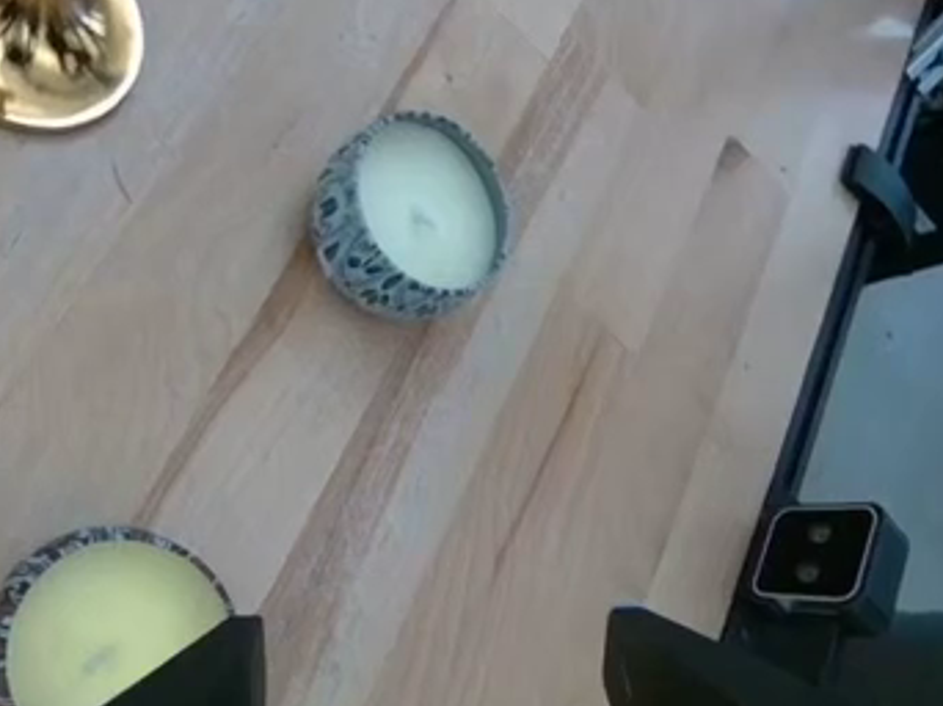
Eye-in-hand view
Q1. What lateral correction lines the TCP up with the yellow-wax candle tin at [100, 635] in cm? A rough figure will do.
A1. left 7

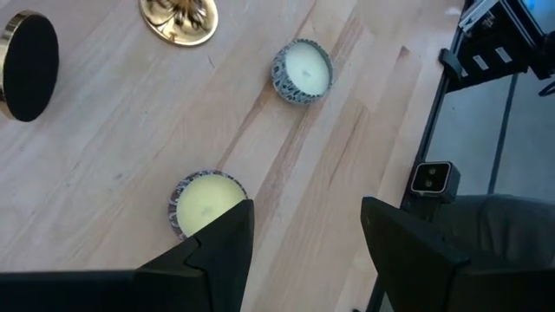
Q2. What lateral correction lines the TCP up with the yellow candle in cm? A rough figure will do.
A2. left 7

